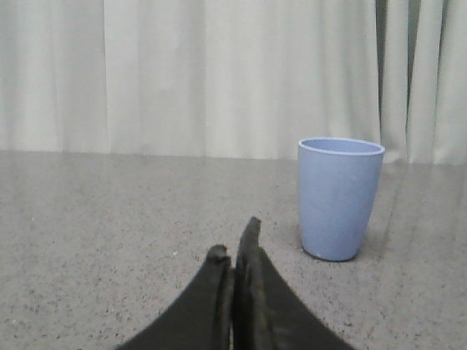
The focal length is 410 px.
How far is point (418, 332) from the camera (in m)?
0.289
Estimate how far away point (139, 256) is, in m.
0.385
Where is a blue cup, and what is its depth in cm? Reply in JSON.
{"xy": [339, 169], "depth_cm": 35.2}
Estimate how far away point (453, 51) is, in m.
0.762
